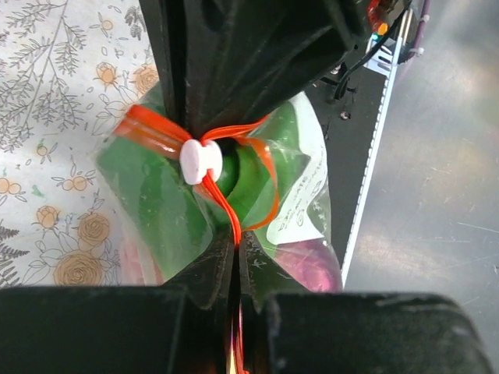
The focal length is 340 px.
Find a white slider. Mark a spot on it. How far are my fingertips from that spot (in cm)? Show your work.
Where the fingertips would meet: pixel (236, 232), depth: about 14.9 cm
White slider: pixel (201, 159), depth: about 11.3 cm
Ahead = object depth - fingertip depth = 11.3 - 14.9 = -3.6 cm
Right of the fingertips: about -1.1 cm
Down from the fingertips: about -2.9 cm
Straight-line distance = sqrt(ahead^2 + right^2 + down^2) = sqrt((-3.6)^2 + (-1.1)^2 + (-2.9)^2) = 4.8 cm
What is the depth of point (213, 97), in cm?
10.2
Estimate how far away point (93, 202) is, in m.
0.299
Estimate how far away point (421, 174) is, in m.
0.398
